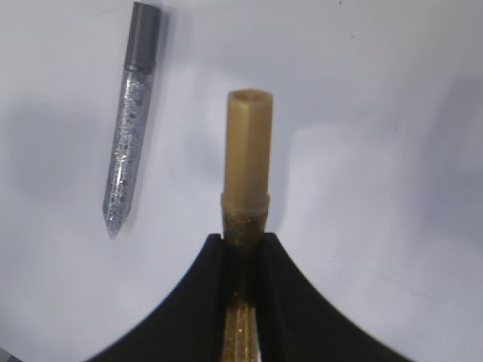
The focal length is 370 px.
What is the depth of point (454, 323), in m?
0.212
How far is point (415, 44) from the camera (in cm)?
17.5
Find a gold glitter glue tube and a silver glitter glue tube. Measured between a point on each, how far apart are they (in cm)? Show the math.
Gold glitter glue tube: at (248, 151), depth ≈ 9.4 cm
Silver glitter glue tube: at (130, 128), depth ≈ 19.7 cm
Gap in the image plane ≈ 6.4 cm
Depth gap = 19.7 - 9.4 = 10.3 cm
Total distance = √(gap in the image plane² + depth gap²) = √(6.4² + 10.3²) = 12.1 cm
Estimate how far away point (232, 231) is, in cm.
10.6
